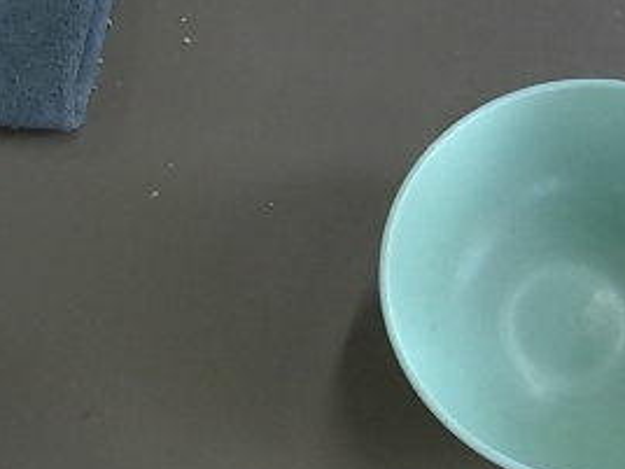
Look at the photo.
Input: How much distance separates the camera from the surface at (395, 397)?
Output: 15.1 in
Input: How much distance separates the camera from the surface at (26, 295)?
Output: 16.2 in
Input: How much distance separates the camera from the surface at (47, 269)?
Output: 16.3 in
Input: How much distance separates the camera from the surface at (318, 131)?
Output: 16.7 in
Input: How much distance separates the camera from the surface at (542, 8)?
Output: 17.1 in
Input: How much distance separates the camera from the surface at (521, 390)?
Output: 14.5 in
